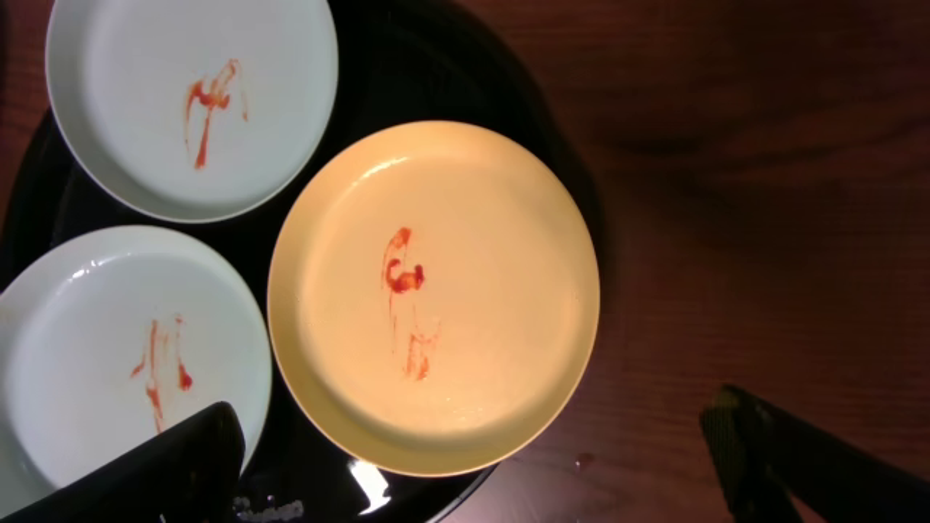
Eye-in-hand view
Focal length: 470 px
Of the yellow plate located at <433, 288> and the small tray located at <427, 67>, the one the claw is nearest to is the yellow plate.
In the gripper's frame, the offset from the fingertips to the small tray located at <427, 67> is 0.021 m left, 0.059 m up and 0.234 m forward.
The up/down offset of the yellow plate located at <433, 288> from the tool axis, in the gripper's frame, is 0.052 m down.
